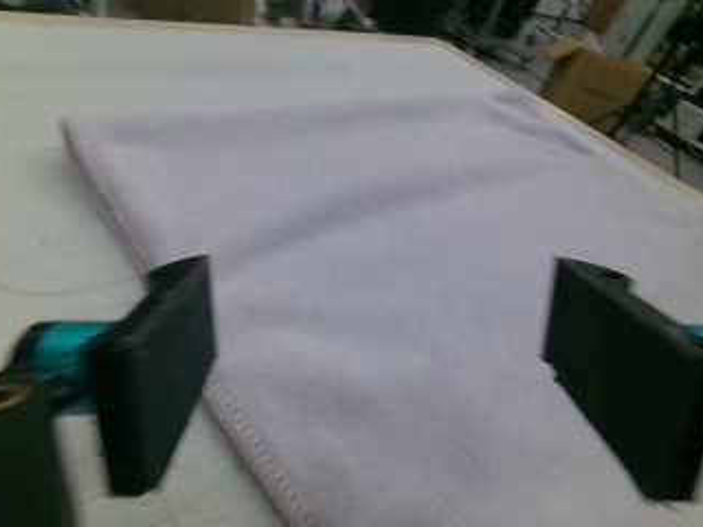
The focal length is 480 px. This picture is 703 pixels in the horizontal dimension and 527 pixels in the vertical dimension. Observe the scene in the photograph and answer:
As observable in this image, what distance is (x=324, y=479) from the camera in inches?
5.30

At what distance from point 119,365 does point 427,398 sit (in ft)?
0.407

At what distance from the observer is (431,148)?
32.5 centimetres

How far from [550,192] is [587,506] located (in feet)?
0.729

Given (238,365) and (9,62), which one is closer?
(238,365)

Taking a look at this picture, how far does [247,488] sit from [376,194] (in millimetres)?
169

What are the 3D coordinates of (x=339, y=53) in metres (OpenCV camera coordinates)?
(-0.011, -0.183, 0.415)

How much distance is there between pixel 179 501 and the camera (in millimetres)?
119

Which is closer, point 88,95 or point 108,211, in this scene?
point 108,211

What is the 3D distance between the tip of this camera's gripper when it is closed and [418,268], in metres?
0.109

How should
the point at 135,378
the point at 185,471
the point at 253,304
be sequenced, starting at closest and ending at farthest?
the point at 135,378, the point at 185,471, the point at 253,304

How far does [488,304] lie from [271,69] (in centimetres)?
23.8

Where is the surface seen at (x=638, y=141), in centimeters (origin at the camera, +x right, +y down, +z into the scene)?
(155.7, -66.3, 263.3)

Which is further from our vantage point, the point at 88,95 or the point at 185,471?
the point at 88,95

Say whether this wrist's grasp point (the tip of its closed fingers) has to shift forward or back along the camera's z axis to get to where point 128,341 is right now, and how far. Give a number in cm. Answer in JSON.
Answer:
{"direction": "back", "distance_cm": 5.0}

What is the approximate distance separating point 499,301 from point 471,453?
0.084 meters

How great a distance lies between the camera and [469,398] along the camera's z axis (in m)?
0.173

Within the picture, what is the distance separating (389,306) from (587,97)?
276.0cm

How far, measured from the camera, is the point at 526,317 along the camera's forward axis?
0.218 m

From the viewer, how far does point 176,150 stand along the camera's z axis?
9.15 inches

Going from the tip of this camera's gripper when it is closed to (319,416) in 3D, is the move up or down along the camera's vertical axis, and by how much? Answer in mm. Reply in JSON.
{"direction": "down", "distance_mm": 40}

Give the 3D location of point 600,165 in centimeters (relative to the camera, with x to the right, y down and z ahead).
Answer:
(20.6, -8.1, 39.9)

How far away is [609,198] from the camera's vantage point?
35.3cm

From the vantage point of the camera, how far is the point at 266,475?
0.130 meters

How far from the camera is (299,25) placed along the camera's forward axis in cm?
220.8

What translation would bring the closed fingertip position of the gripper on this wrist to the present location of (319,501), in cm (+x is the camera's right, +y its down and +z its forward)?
(-1.4, 5.8, 1.6)

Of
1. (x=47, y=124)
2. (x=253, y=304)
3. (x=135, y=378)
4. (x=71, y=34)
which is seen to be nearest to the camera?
(x=135, y=378)
